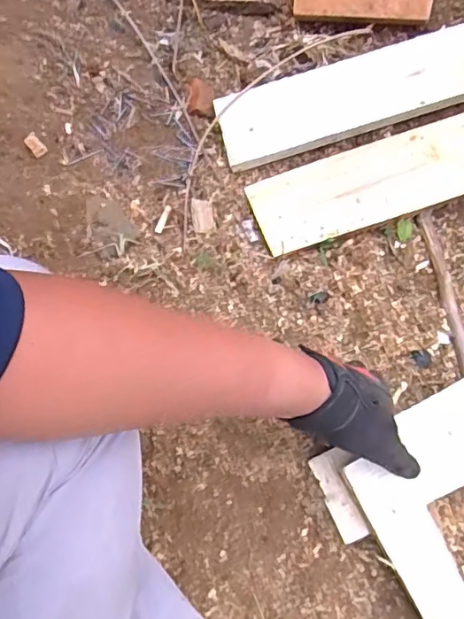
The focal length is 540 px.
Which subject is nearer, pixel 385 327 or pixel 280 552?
pixel 280 552

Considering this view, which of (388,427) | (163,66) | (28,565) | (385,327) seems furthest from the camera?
(163,66)

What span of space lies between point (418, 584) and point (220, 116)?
0.53m

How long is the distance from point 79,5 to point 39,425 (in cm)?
54.6

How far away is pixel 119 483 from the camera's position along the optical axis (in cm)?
38.2

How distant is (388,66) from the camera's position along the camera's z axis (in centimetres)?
62.2

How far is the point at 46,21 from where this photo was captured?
63.6cm

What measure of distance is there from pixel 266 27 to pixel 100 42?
0.21 meters

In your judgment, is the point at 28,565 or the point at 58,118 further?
the point at 58,118

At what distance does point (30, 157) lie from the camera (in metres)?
0.59

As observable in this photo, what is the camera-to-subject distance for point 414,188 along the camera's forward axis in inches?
23.11

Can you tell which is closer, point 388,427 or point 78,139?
point 388,427

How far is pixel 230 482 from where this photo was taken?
0.53 metres

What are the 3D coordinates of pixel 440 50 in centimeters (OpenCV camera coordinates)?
(24.5, -30.5, 62.1)

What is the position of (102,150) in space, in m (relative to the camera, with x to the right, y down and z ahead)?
(-0.145, -0.179, 0.611)

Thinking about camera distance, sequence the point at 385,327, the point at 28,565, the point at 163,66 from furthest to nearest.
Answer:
the point at 163,66 → the point at 385,327 → the point at 28,565

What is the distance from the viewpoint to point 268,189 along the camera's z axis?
60.5cm

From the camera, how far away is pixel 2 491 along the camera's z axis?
0.33 meters

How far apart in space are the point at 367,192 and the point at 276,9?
0.948ft

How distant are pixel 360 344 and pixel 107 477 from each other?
316 millimetres

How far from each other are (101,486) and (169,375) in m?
0.10

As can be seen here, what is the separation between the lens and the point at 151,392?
1.097 feet

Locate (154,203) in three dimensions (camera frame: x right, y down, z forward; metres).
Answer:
(-0.085, -0.118, 0.601)
